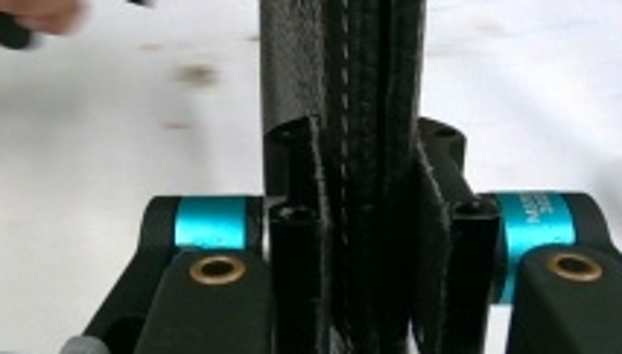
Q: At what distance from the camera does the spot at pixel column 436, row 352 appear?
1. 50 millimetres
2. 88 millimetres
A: 2. 88 millimetres
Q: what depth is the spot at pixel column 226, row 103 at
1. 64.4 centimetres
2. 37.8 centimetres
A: 2. 37.8 centimetres
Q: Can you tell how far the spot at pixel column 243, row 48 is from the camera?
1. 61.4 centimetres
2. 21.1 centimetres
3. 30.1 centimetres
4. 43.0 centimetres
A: 4. 43.0 centimetres
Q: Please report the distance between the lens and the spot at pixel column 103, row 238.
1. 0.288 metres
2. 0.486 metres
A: 1. 0.288 metres
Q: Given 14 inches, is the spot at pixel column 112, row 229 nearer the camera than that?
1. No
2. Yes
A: 2. Yes
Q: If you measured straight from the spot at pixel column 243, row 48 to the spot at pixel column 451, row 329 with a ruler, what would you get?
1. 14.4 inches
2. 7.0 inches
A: 1. 14.4 inches
